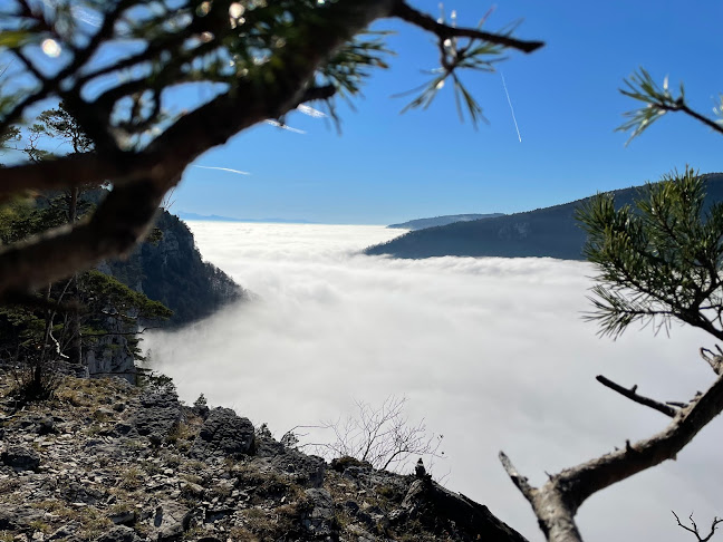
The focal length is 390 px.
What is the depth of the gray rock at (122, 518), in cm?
550.4
